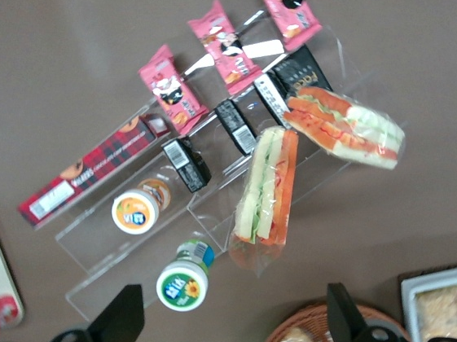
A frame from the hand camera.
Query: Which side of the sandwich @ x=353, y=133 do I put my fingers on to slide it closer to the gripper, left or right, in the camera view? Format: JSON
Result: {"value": "right"}
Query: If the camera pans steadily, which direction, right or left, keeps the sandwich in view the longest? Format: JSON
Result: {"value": "right"}
